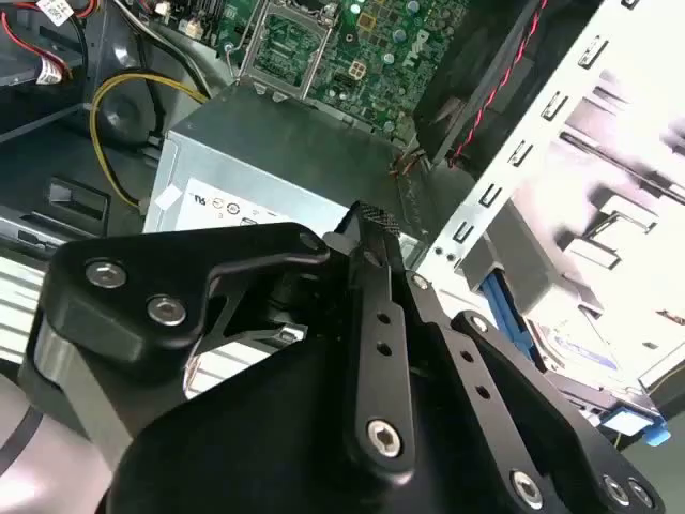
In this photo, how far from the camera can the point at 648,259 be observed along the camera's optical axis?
0.408 metres

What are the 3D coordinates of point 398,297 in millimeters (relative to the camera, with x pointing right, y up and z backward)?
(17, -12, -122)

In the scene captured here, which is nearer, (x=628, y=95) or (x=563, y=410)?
(x=563, y=410)

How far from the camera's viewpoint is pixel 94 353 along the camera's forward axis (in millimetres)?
69

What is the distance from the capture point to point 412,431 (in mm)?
67

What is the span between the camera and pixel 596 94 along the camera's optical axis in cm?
31.6

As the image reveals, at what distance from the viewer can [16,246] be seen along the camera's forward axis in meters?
0.227

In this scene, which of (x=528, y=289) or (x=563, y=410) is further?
(x=528, y=289)

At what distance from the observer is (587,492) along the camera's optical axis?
77mm

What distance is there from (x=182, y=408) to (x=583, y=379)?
11.63 inches

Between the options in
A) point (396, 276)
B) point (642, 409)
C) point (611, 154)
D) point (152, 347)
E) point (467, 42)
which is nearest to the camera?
point (152, 347)

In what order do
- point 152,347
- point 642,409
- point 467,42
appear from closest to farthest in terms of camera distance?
point 152,347 < point 467,42 < point 642,409

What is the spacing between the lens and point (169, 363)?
70 mm

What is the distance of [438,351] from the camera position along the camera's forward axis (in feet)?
0.310

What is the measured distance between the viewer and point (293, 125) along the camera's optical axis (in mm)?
277

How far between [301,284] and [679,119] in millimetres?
371

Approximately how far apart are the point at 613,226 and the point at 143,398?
0.408 m

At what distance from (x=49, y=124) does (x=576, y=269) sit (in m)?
0.468

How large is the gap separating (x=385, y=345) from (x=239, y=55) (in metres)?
0.288

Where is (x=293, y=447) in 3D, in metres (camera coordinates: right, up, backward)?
(-0.007, -0.029, -0.064)

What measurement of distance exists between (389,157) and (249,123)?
4.31 inches

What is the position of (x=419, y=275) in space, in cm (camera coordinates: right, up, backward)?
(2.4, -0.6, -13.2)

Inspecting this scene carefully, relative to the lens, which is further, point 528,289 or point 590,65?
point 528,289
